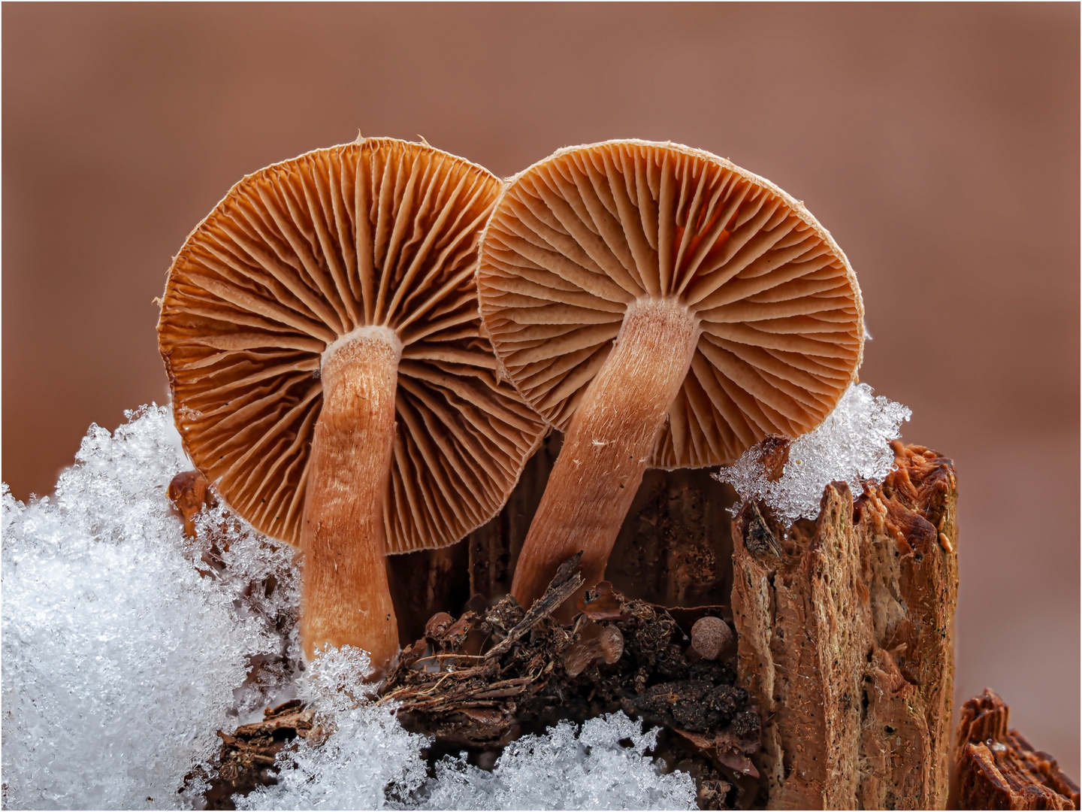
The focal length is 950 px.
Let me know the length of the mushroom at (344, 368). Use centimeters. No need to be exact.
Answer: 3 cm
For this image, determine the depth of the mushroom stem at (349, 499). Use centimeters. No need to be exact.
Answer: 5 cm
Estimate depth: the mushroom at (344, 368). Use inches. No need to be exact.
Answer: 2 in
